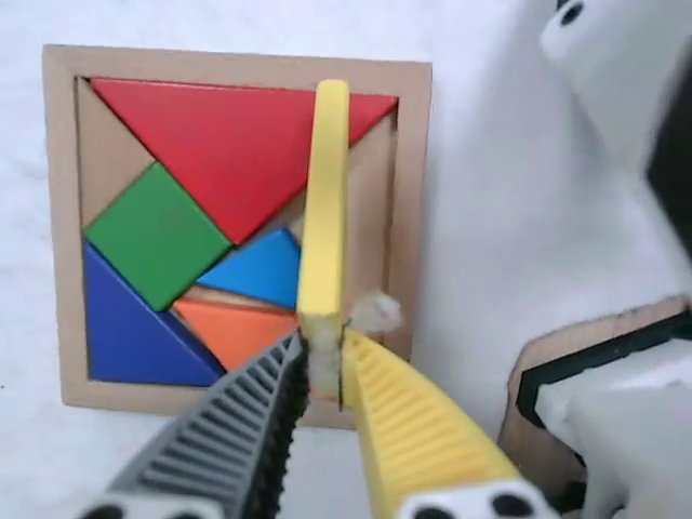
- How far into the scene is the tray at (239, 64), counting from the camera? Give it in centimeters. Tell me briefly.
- Relative to the camera, the tray at (239, 64) sits at a depth of 14.8 centimeters.
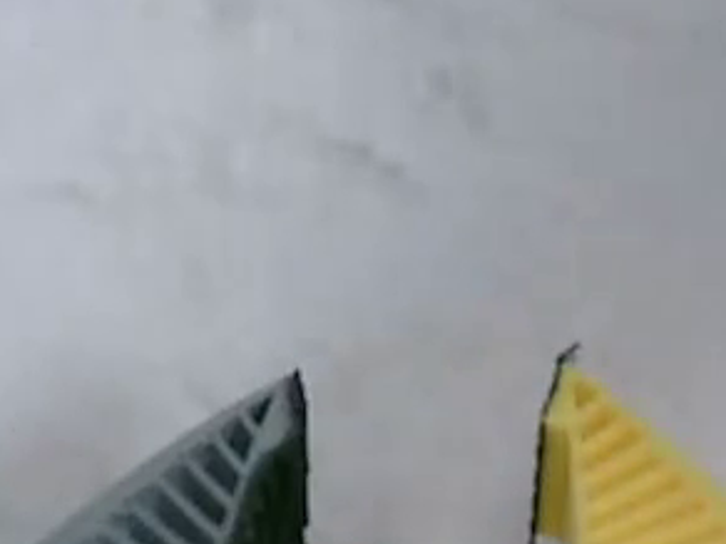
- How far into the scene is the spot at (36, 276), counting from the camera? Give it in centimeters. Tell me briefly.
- Relative to the camera, the spot at (36, 276) sits at a depth of 17.3 centimeters.
